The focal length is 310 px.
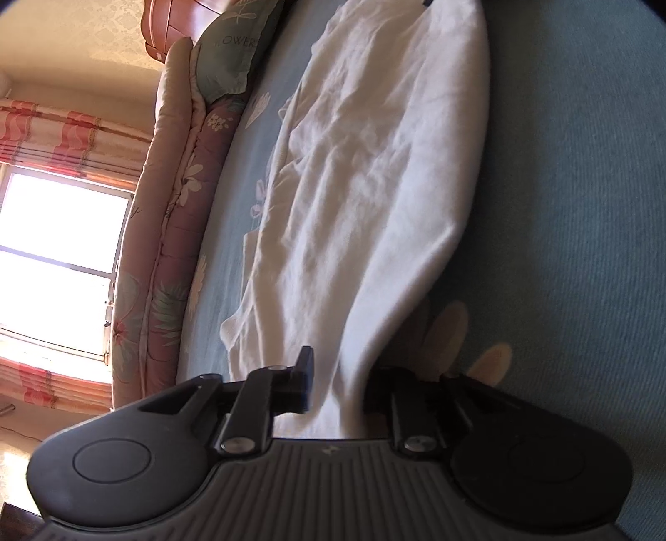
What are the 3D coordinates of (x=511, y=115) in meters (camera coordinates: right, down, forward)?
(0.072, -0.066, 0.095)

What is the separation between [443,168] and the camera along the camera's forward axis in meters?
0.110

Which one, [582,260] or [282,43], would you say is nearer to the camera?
[582,260]

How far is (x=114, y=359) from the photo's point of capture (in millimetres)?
706

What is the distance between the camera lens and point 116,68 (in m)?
1.284

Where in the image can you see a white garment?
(374, 166)

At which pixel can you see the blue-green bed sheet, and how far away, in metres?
(561,208), 0.076 metres

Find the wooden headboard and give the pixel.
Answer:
[166,25]

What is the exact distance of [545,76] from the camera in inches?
3.12

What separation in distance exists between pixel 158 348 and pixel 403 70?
2.737 ft

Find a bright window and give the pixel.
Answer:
(54, 258)

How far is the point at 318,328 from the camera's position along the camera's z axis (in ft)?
0.569

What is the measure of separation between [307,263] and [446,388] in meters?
0.129

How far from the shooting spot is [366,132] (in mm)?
169

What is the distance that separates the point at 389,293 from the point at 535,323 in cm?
5.4

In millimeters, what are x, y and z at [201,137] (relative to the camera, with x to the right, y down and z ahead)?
(-349, -391, 729)

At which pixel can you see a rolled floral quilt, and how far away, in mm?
[174,233], 731 mm

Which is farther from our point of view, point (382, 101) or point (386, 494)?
point (382, 101)

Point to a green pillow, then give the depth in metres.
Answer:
(233,54), 0.593 metres

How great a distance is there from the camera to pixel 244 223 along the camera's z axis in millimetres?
394

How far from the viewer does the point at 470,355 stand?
0.097 m

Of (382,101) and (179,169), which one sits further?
(179,169)

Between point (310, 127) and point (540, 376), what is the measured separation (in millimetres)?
231
